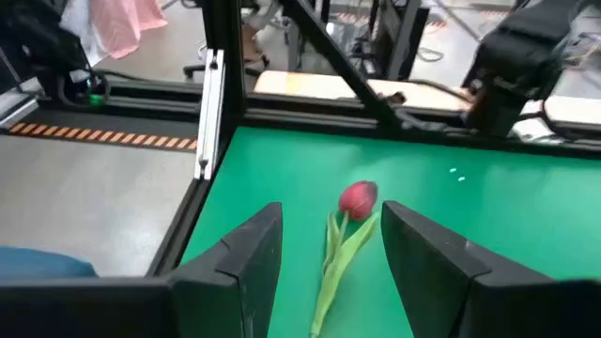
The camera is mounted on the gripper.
For the bright red tulip, the width is 1.3 inches.
Comparing the bright red tulip with the leaf located at (355,242), the nearer to the camera is the leaf.
